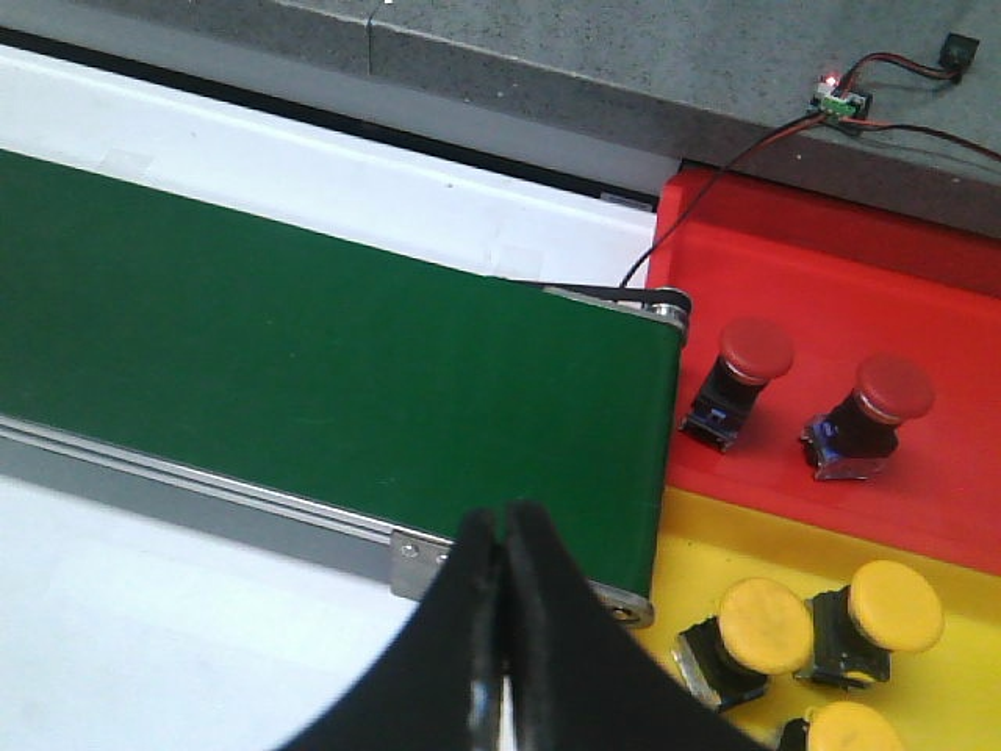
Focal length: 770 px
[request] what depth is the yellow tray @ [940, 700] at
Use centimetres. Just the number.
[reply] 37.0
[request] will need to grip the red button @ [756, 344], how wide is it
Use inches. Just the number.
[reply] 1.5
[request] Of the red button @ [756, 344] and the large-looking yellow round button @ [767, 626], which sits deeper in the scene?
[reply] red button
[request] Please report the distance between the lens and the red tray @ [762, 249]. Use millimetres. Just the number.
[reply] 542
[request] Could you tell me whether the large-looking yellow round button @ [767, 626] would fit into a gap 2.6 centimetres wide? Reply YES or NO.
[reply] NO.
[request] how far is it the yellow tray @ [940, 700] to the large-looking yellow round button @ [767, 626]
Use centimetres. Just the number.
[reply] 13.8
